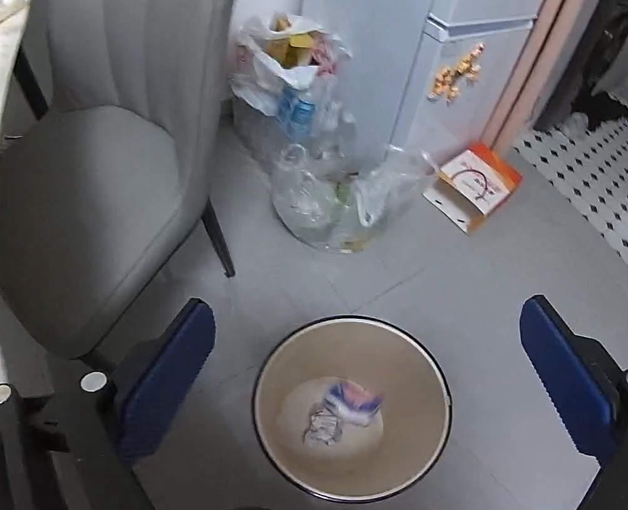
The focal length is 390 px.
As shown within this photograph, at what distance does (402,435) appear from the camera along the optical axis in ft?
1.809

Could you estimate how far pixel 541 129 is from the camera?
4.688ft

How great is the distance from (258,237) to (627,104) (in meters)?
2.506

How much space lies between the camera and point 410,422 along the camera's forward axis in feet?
1.744

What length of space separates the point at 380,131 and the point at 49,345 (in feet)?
2.952

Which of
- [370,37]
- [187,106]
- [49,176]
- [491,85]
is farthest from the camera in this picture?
[491,85]

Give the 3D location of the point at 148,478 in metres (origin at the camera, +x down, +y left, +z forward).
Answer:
(0.512, 0.381, 0.701)

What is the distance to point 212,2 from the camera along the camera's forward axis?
1.127 feet

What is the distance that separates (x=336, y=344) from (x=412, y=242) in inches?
23.97

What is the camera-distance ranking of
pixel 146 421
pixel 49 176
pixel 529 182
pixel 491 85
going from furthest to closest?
pixel 529 182 → pixel 491 85 → pixel 49 176 → pixel 146 421

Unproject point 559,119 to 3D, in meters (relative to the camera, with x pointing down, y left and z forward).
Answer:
(-0.590, -1.111, 1.415)

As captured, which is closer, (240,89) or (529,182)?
(240,89)

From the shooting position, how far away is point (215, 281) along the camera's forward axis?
964 mm

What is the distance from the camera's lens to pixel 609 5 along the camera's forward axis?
0.865 meters

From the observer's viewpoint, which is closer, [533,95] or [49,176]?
[49,176]

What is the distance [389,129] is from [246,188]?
451 millimetres

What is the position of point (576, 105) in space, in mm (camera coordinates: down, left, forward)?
(-701, -1284, 1469)

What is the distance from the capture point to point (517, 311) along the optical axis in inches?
38.58

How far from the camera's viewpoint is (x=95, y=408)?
0.217 feet

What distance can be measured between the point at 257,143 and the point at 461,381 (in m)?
0.873

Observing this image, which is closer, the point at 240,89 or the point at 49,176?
the point at 49,176

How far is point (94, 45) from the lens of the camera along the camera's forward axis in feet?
1.776

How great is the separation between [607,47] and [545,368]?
5.773 ft
